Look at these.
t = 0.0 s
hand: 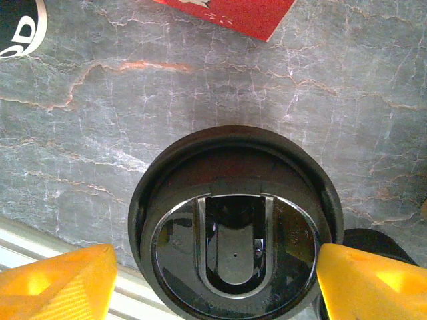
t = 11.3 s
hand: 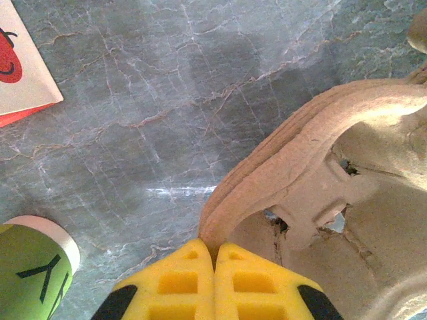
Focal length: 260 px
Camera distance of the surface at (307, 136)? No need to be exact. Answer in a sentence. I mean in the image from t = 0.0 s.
The distance from the camera to the surface at (307, 136) is 0.20 meters.

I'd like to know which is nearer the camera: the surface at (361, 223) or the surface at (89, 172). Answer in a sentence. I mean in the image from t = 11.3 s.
Of the two, the surface at (361, 223) and the surface at (89, 172), the one nearest the camera is the surface at (361, 223).

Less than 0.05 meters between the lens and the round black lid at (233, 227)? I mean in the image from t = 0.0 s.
no

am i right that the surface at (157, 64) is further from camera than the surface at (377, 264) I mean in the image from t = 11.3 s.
yes

